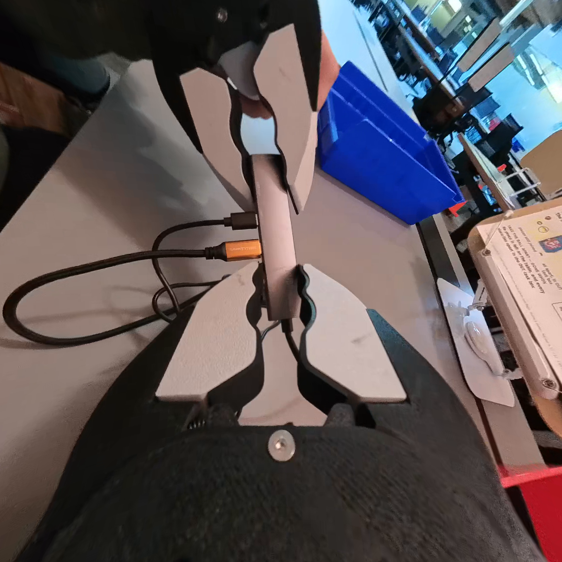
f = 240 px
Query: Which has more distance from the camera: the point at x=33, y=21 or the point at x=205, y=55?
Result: the point at x=33, y=21
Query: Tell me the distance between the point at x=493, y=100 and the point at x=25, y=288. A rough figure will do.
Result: approximately 723 cm
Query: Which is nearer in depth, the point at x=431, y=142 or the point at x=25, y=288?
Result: the point at x=25, y=288
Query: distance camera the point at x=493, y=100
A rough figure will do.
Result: approximately 467 cm
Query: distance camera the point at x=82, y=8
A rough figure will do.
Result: approximately 19 cm
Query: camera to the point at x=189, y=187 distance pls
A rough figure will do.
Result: approximately 25 cm
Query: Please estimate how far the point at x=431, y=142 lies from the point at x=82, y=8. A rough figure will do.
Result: approximately 65 cm
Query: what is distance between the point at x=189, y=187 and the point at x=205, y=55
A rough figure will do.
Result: approximately 14 cm
